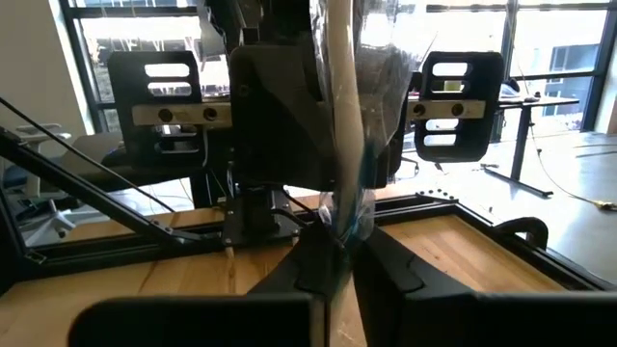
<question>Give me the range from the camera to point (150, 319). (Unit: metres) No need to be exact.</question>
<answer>The depth is 0.03 m.</answer>
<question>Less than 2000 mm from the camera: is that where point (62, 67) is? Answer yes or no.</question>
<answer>no</answer>
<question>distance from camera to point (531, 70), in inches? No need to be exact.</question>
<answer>Close to 148 in.</answer>
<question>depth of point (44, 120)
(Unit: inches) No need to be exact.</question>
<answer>I'd say 102 in.</answer>
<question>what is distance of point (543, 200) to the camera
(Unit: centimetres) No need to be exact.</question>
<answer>Roughly 254 cm from the viewpoint.</answer>
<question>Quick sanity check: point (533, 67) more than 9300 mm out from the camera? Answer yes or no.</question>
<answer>no</answer>
